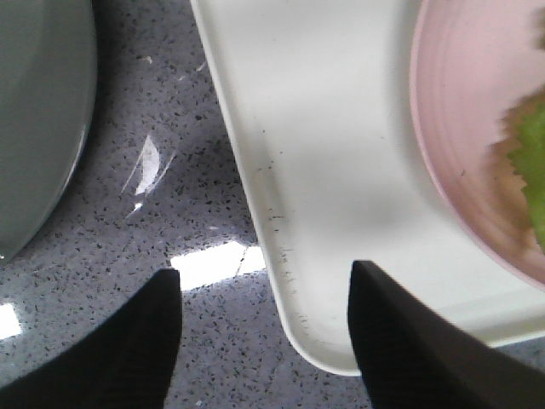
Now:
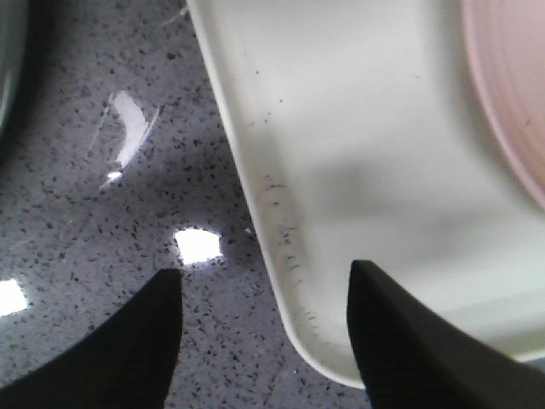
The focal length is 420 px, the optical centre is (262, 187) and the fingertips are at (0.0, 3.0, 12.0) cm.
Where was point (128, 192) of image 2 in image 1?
[162, 220]
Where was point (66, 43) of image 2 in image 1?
[118, 106]
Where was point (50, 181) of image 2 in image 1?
[101, 211]
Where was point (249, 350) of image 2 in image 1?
[254, 347]
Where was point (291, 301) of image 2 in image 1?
[288, 307]
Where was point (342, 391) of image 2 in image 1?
[327, 381]
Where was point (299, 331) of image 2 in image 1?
[294, 330]
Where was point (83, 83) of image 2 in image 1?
[130, 136]
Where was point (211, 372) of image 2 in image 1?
[224, 365]
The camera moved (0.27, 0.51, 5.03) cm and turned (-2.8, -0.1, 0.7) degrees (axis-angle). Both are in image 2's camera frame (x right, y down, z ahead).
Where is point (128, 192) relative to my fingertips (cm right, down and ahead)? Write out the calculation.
Same point in image 1: (162, 220)
Lens distortion: small
Corrected for the turn = (162, 220) rotated by (2.8, 0.1, -0.7) degrees = (163, 201)
Parallax in x = 163 - 128 = 35 px
Pixels from centre = 163 - 262 = -99 px
Depth = (focal length * move right - pixels from centre * move ahead) / parallax = (420 * 0.27 - (-99) * 5.03) / 35 = (113.4 - (-497.97)) / 35 = 611.37 / 35 = 17.5 cm
Right of the camera = (x - centre x) * depth / focal length = (128 - 262) * 17.5 / 420 = -5.6 cm
Down from the camera = (y - centre y) * depth / focal length = (192 - 187) * 17.5 / 420 = 0.2 cm
From the fingertips = (right, down, depth) - fingertips = (-5.6, 0.2, 17.5) - (0.0, 3.0, 12.0) = (-5.6, -2.8, 5.5) cm
Between the fingers? no
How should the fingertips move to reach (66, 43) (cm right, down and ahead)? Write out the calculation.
Same point in image 1: (118, 106)
Lens distortion: small
Corrected for the turn = (118, 106) rotated by (2.8, 0.1, -0.7) degrees = (116, 86)
Parallax in x = 116 - 66 = 50 px
Pixels from centre = 116 - 262 = -146 px
Depth = (focal length * move right - pixels from centre * move ahead) / parallax = (420 * 0.27 - (-146) * 5.03) / 50 = (113.4 - (-734.38)) / 50 = 847.78 / 50 = 17.0 cm
Right of the camera = (x - centre x) * depth / focal length = (66 - 262) * 17.0 / 420 = -7.9 cm
Down from the camera = (y - centre y) * depth / focal length = (43 - 187) * 17.0 / 420 = -5.8 cm
From the fingertips = (right, down, depth) - fingertips = (-7.9, -5.8, 17.0) - (0.0, 3.0, 12.0) = (-7.9, -8.8, 5.0) cm
Between the fingers? no
